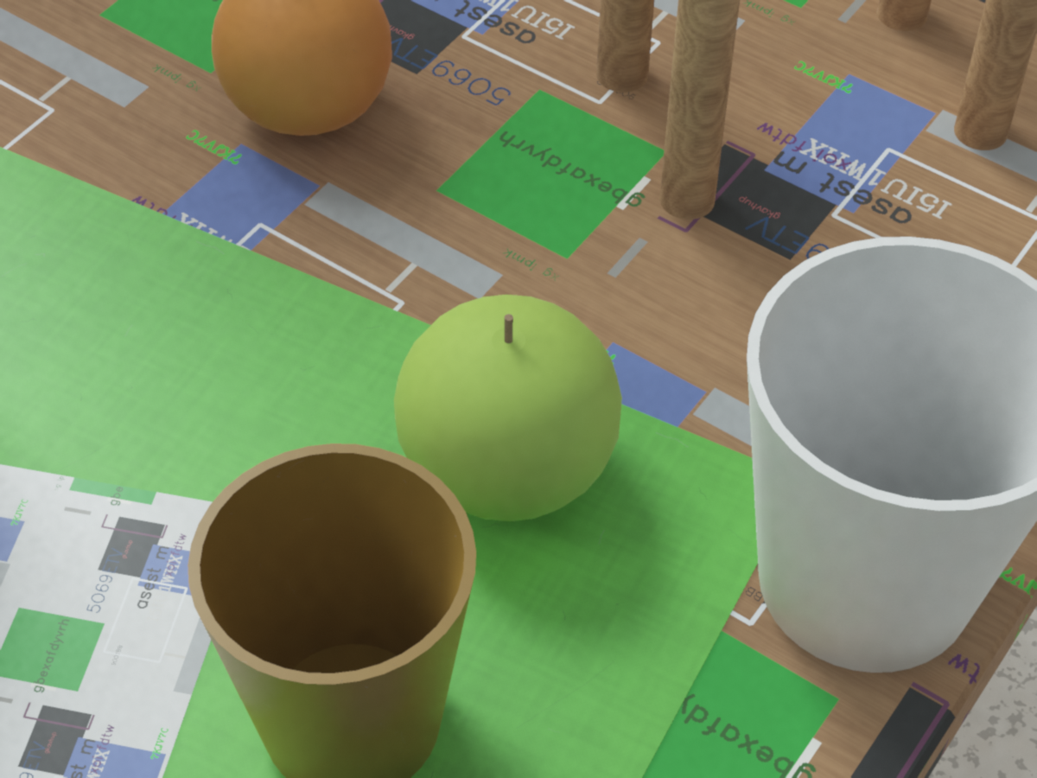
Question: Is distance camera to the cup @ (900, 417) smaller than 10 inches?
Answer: no

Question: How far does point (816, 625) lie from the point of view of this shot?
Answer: approx. 21.7 inches

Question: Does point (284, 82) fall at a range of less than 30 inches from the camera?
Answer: yes

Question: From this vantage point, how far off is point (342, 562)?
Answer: approx. 21.3 inches

